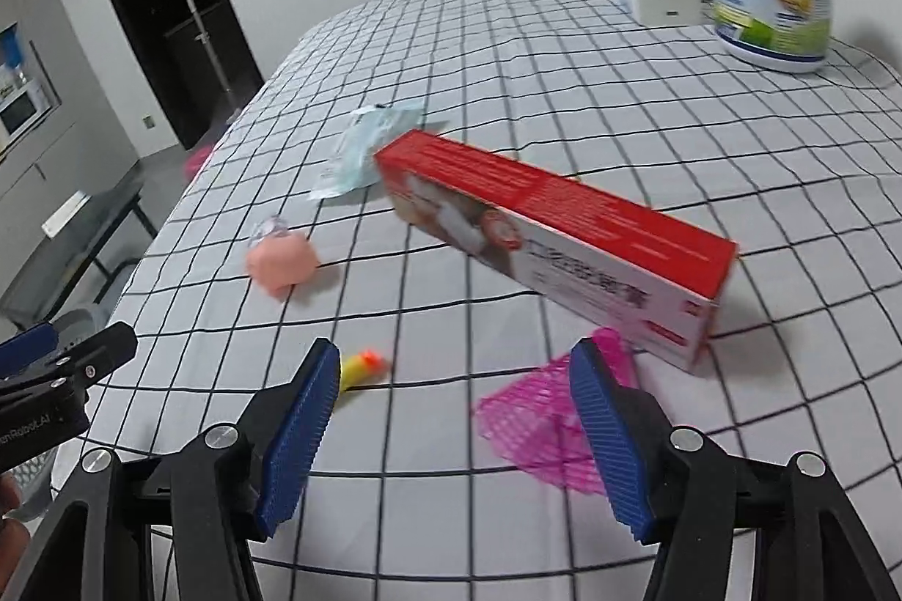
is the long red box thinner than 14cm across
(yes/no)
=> Yes.
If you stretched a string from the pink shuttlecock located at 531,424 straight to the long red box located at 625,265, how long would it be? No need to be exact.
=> 8cm.
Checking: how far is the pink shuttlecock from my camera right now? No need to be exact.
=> 18cm.
